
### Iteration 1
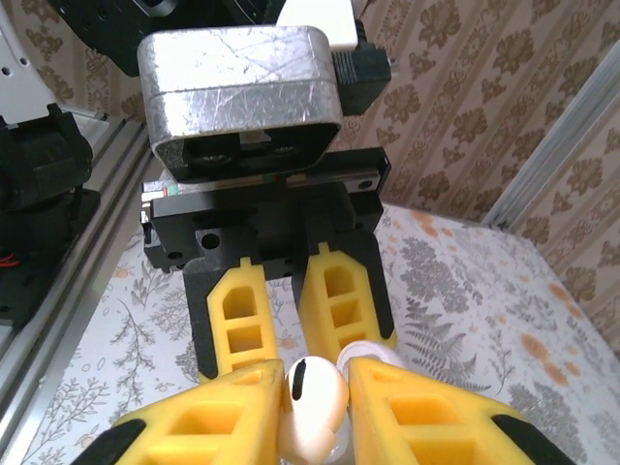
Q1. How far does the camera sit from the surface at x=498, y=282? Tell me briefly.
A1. Estimated at 24.2 inches.

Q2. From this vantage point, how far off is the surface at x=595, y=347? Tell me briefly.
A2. 22.1 inches from the camera.

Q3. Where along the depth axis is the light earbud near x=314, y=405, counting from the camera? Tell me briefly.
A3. The light earbud near x=314, y=405 sits about 3.1 inches away.


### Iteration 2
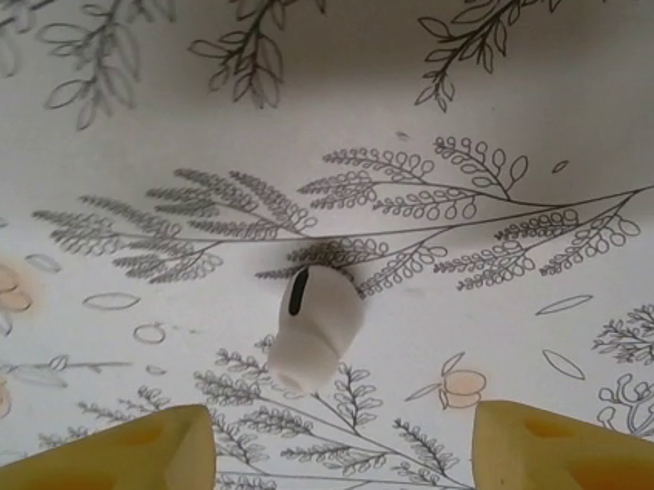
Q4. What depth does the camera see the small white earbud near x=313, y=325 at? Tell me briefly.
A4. About 4.2 inches from the camera.

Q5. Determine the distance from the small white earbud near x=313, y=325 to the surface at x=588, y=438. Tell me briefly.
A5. I get 1.9 inches.

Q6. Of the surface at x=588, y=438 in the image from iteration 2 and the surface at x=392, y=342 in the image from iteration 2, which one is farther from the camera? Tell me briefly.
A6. The farther one is the surface at x=392, y=342 in the image from iteration 2.


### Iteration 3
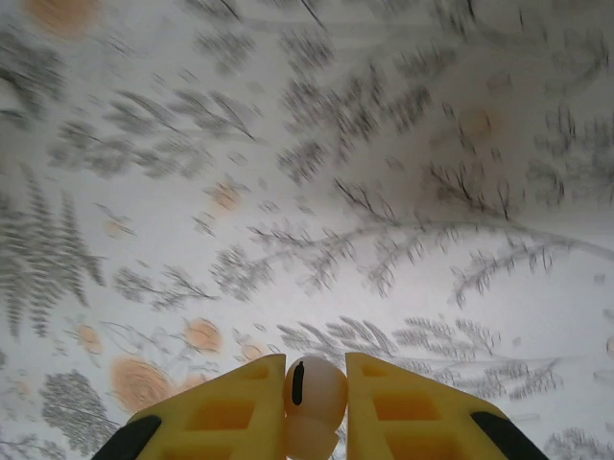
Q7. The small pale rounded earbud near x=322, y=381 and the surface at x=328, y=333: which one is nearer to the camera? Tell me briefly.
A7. The small pale rounded earbud near x=322, y=381, it seems.

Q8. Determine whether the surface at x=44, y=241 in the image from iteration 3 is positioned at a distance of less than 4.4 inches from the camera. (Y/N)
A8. N

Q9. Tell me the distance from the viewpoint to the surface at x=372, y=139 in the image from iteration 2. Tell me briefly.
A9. Looks like 3.8 inches.

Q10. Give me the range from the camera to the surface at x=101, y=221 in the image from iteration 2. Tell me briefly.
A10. The surface at x=101, y=221 in the image from iteration 2 sits about 4.3 inches away.

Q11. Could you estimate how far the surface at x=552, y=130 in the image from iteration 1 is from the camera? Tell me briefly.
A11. The depth is 27.9 inches.

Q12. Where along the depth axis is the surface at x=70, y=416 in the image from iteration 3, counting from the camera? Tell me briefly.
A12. It's 8.9 inches away.

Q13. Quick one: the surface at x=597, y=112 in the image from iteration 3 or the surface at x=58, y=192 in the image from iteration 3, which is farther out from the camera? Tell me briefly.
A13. That would be the surface at x=58, y=192 in the image from iteration 3.

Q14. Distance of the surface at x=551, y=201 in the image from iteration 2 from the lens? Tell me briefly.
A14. The depth is 4.1 inches.

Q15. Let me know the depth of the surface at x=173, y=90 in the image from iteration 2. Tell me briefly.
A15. The camera is 3.7 inches from the surface at x=173, y=90 in the image from iteration 2.

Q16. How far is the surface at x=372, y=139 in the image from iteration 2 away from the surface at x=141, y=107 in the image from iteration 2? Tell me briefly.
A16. 1.5 inches

